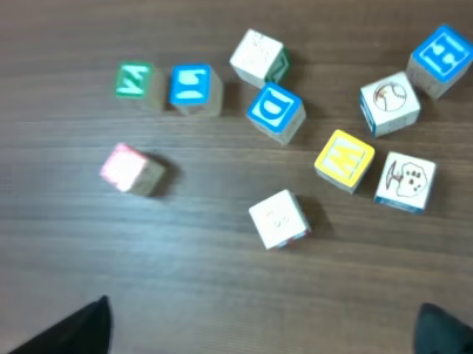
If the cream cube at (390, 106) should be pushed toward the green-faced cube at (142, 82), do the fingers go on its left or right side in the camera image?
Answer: Right
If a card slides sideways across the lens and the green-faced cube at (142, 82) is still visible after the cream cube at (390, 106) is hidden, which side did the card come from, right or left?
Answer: Right
